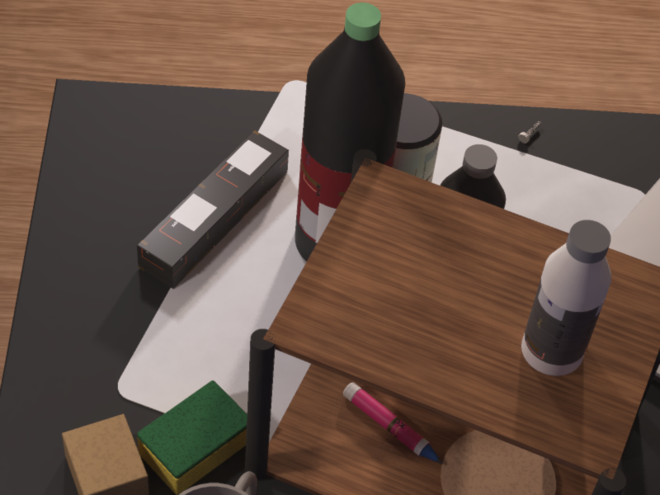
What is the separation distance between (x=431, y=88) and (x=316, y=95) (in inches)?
58.67

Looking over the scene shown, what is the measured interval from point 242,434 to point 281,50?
1572mm

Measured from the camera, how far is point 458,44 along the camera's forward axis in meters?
2.845

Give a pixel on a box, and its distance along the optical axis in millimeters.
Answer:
(212, 209), 1468 millimeters

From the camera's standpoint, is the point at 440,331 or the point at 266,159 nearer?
the point at 440,331

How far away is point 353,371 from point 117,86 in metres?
0.588

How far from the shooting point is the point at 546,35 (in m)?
2.874

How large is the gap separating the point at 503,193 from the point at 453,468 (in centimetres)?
25.7

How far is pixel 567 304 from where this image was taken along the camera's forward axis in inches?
42.95

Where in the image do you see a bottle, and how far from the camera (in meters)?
[568,300], 1.087 meters

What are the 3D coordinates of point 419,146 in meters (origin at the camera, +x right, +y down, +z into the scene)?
(0.087, -0.098, 1.443)

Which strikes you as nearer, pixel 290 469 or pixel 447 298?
pixel 447 298

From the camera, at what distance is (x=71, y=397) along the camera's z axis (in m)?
1.371

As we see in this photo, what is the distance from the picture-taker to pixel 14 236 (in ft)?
8.188

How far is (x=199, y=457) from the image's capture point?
129.9 centimetres

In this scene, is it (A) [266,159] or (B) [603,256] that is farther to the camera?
(A) [266,159]

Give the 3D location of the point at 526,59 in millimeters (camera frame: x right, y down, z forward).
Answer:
(376, -359, 2831)

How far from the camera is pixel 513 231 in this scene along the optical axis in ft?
4.103

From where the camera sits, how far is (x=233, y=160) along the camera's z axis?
1509 mm
